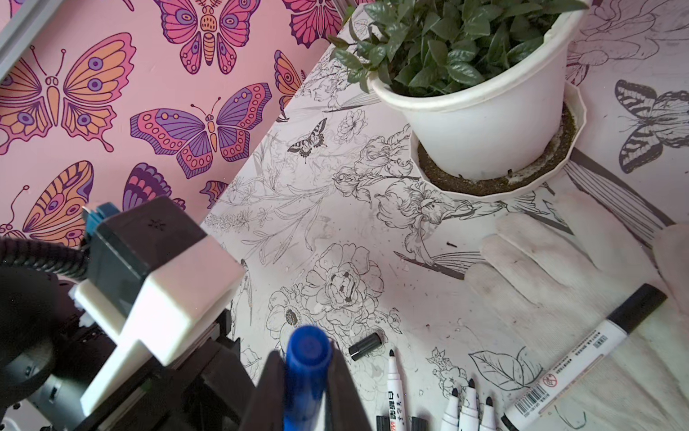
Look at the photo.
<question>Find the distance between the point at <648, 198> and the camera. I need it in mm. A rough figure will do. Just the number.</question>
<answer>283</answer>
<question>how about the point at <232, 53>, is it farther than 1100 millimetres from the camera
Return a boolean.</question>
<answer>false</answer>
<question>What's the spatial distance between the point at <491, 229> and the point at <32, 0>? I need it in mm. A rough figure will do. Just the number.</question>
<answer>654</answer>
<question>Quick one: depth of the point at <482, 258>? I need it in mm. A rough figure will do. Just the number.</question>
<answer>323</answer>
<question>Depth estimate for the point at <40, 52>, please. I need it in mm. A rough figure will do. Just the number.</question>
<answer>397</answer>
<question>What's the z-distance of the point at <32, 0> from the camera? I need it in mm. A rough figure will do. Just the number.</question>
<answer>354</answer>
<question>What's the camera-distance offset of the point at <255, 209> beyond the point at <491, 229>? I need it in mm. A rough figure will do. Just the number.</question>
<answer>205</answer>
